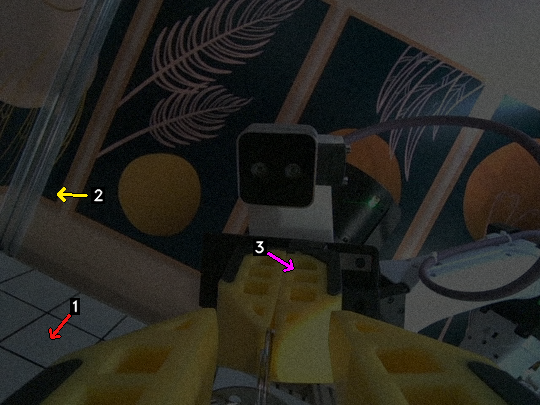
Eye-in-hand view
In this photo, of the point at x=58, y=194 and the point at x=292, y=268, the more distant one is the point at x=58, y=194.
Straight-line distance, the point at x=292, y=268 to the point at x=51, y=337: 521 mm.
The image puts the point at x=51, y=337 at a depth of 503 mm.
